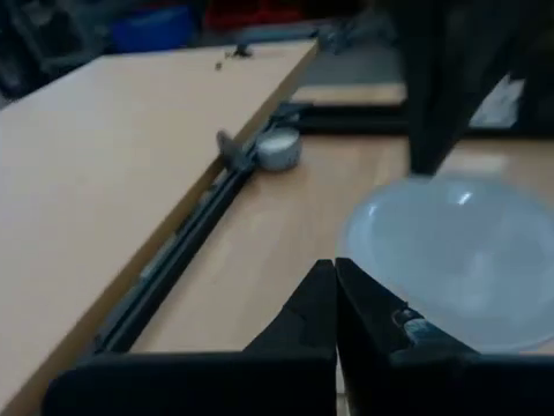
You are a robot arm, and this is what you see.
Which is nearer in depth, the spot at pixel (x=227, y=312) or the spot at pixel (x=365, y=75)?
The spot at pixel (x=227, y=312)
Which is nearer in depth, the spot at pixel (x=326, y=134) or the spot at pixel (x=94, y=32)?
The spot at pixel (x=326, y=134)
Which is nearer in depth, the spot at pixel (x=28, y=316) or the spot at pixel (x=64, y=37)?
The spot at pixel (x=28, y=316)
Measure the spot at pixel (x=115, y=329) to the spot at pixel (x=94, y=32), straight line. Say it as you would aloud.
Three hundred fifteen centimetres
